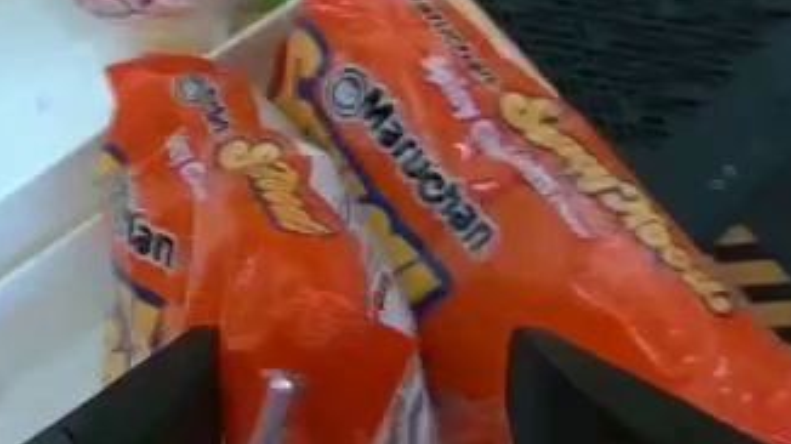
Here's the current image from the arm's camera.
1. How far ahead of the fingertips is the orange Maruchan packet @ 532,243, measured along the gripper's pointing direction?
40 mm.
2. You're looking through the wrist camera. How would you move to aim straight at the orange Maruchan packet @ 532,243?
Right 33 mm and up 3 mm.
